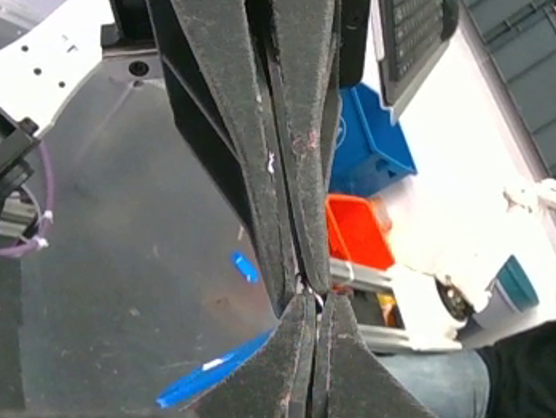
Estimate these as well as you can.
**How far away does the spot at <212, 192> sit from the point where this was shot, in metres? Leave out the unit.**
0.876

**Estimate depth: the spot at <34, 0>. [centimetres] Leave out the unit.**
80.0

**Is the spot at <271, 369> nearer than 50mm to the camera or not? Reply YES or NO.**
NO

